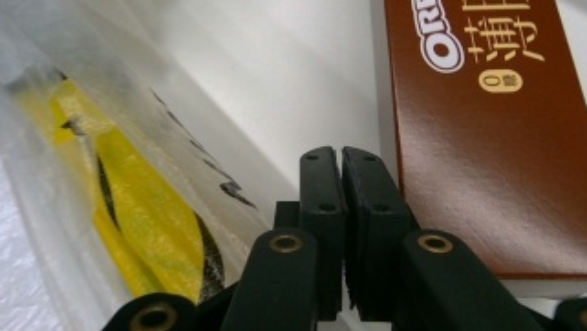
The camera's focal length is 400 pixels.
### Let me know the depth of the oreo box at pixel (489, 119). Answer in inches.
That's 4.0 inches.

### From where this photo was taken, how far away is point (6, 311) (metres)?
Somewhere near 0.149 metres.

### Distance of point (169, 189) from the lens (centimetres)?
I'd say 10.9 centimetres.

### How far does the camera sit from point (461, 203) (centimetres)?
Close to 8.7 centimetres.

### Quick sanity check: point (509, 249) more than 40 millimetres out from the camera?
Yes

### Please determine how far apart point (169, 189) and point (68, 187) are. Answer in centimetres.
Close to 4.1 centimetres.

